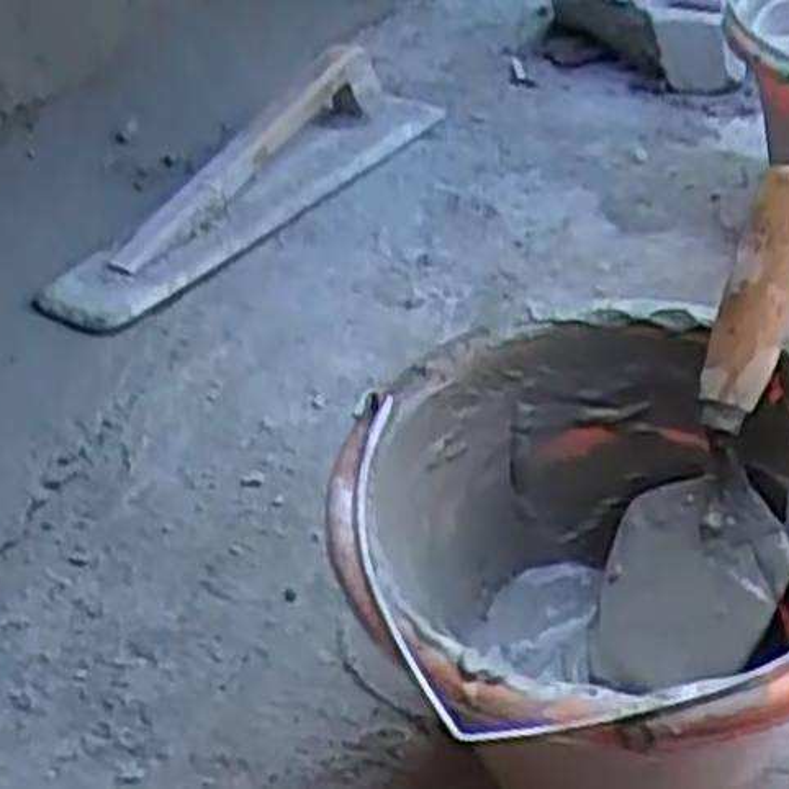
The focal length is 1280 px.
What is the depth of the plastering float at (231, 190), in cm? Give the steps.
Edges: (43, 313), (381, 85)
Real size ≈ 32.9 cm
Size in the image = √((381 - 43)² + (313 - 85)²) = 408 px
Distance = focal length × real size / size in the image = 1280 × 32.9 / 408 = 103.2 cm
